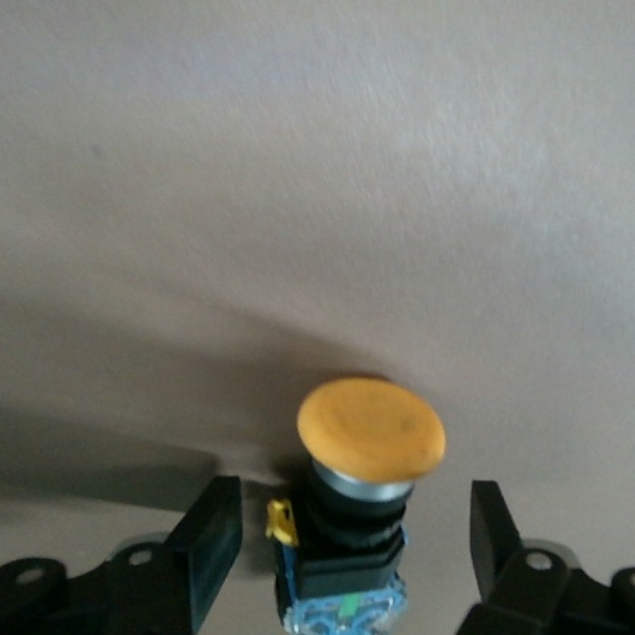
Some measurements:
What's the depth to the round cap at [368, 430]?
Close to 5.3 in.
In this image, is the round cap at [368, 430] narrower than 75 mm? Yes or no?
yes
